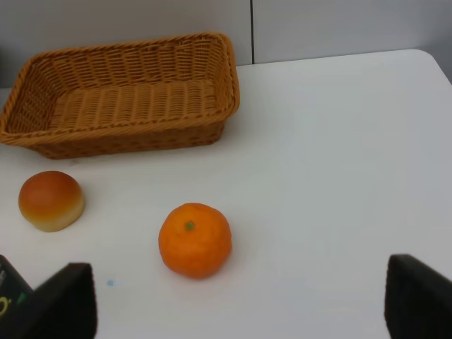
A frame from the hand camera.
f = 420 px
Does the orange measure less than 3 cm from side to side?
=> no
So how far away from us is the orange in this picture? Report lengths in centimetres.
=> 39.5 cm
